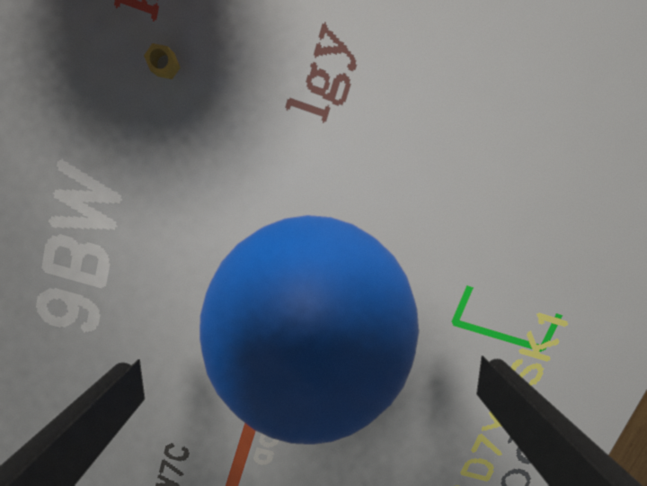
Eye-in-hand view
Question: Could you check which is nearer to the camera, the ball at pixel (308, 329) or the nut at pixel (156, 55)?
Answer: the ball

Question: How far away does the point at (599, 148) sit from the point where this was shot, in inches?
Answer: 4.5 inches

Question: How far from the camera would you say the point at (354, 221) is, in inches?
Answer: 4.6 inches

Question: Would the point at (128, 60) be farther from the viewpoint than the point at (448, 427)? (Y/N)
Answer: N

